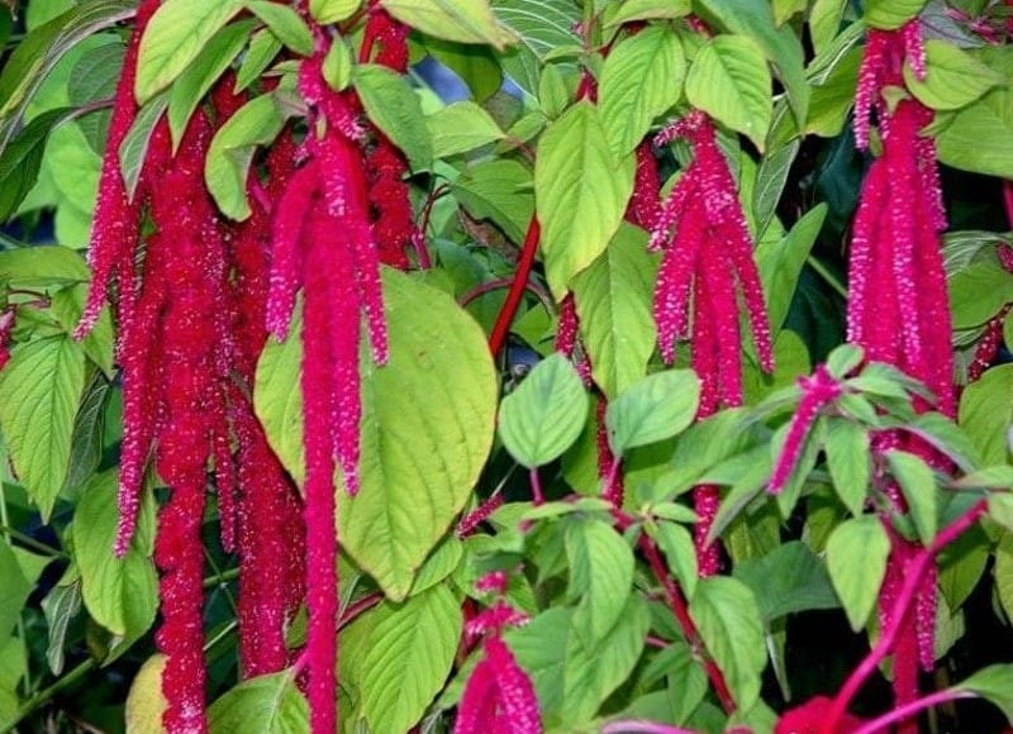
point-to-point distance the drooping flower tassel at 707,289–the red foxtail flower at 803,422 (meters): 0.12
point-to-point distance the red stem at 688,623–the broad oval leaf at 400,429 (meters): 0.18
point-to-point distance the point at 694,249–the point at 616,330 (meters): 0.14
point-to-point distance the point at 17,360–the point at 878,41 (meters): 0.52
